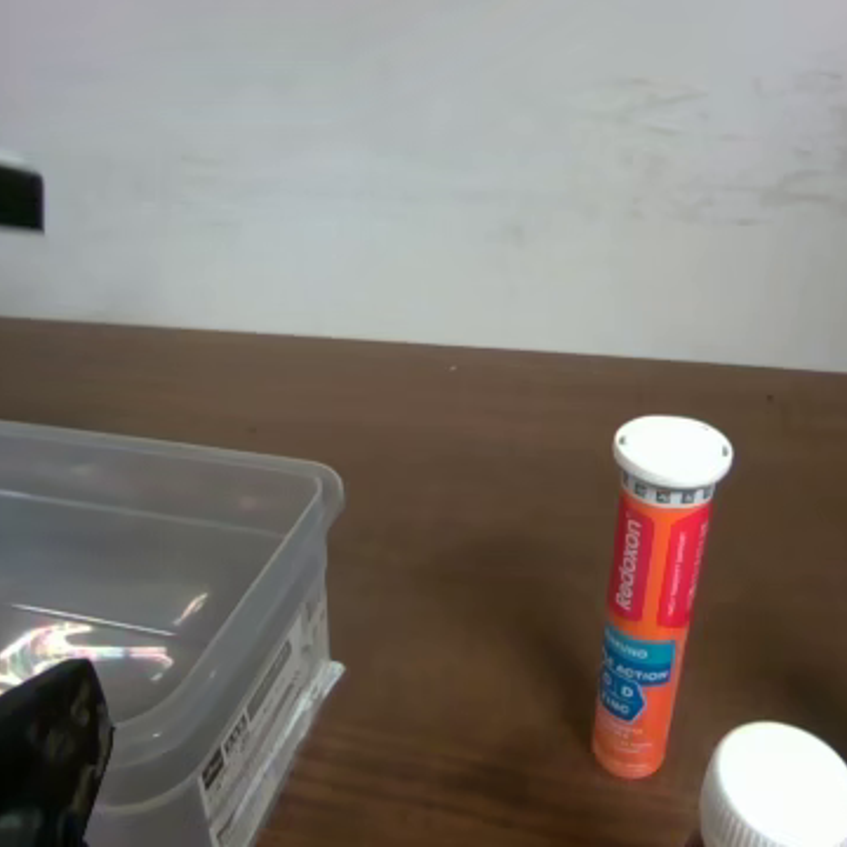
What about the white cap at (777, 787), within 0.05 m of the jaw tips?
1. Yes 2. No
2.
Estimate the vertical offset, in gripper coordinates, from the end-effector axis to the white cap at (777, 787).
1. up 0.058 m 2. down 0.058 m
2.
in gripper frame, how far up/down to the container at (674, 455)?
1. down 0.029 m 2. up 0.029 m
1.
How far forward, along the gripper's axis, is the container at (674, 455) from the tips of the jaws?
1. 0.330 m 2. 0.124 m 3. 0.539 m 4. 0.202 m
2.
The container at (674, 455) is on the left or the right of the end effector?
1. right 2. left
1.
